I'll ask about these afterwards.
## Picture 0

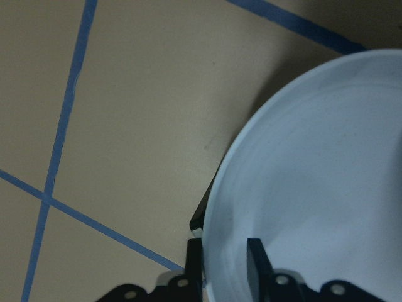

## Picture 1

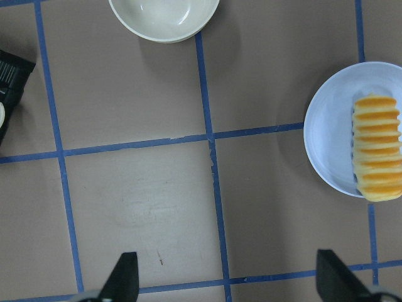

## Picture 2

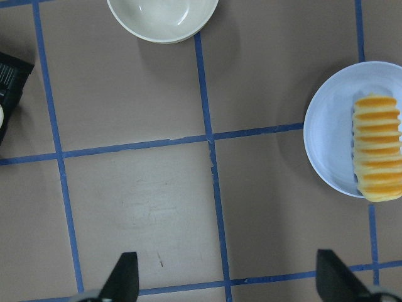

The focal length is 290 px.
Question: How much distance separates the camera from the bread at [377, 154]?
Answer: That's 40.1 centimeters.

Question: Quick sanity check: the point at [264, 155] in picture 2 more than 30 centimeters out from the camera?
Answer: Yes

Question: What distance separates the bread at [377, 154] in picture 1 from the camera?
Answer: That's 40.2 centimeters.

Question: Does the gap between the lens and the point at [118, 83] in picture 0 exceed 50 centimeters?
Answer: No

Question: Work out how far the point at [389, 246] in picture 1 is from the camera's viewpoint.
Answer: Looks like 46.7 centimeters.

